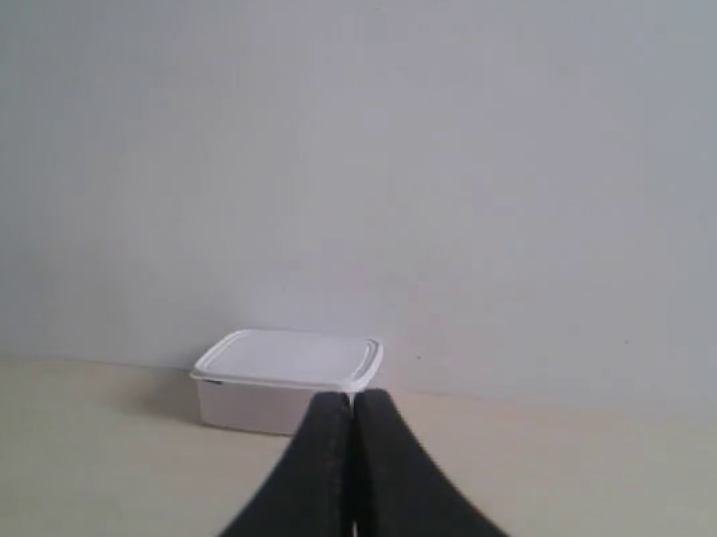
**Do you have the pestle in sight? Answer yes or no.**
no

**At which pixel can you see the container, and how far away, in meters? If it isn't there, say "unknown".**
x=283, y=380, 0.65m

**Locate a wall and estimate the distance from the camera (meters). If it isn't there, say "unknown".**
x=343, y=135, 0.69m

